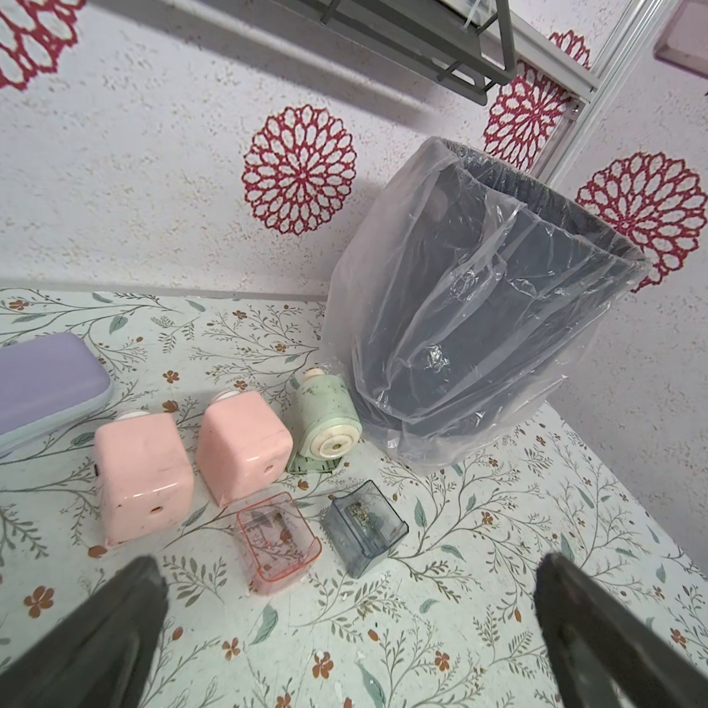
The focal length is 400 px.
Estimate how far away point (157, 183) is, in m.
0.472
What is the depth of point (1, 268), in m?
0.451
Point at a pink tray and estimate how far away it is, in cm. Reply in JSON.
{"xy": [277, 540], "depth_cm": 34.1}
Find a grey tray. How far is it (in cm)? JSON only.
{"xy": [365, 527], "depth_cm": 37.0}
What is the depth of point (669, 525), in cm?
60.5
